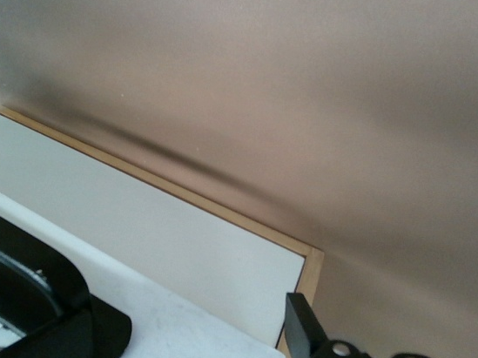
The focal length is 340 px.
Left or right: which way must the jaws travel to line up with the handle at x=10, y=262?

left

